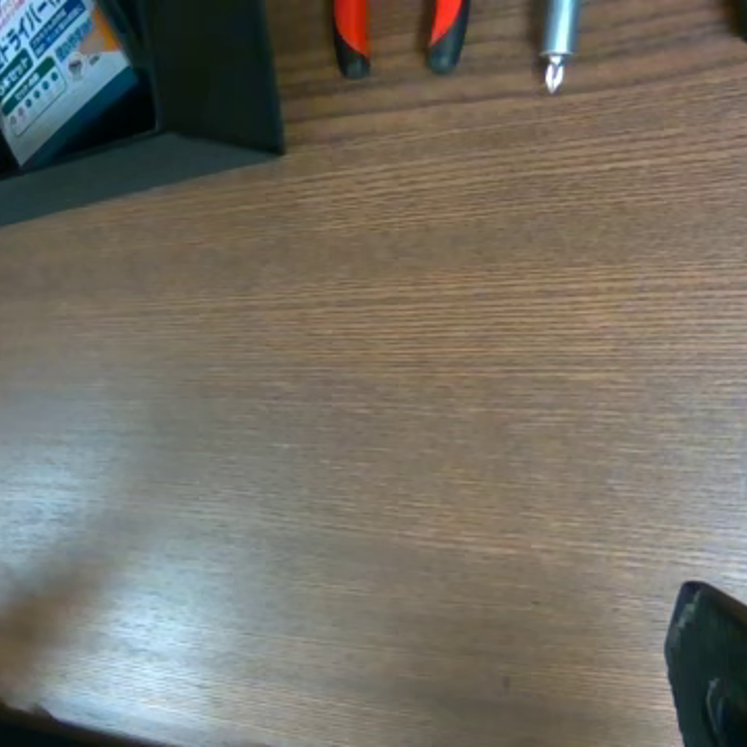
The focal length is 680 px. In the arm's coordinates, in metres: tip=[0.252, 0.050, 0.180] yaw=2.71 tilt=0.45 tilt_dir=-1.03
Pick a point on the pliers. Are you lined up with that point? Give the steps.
Pliers: at (347, 54)
Spot straight below the gripper: (504, 379)
Offset right in the image ≈ -0.063 m
Offset up in the image ≈ 0.125 m
Image right, in the arm's axes = (cos(yaw), sin(yaw)) = (cos(2.71), sin(2.71)) = (-0.908, 0.418)
Image up, in the arm's axes = (-sin(yaw), cos(yaw)) = (-0.418, -0.908)
Move = offset right × image right + offset up × image up = -0.063 × (-0.908, 0.418) + 0.125 × (-0.418, -0.908) = (0.005, -0.140) m
New position = tip + move = (0.252, 0.050) + (0.005, -0.140) = (0.257, -0.090) m
Distance to move = √(0.005² + (-0.140)²) = 0.140 m
Lined up (within 0.02 m)? 0.140 ≥ 0.02, so no
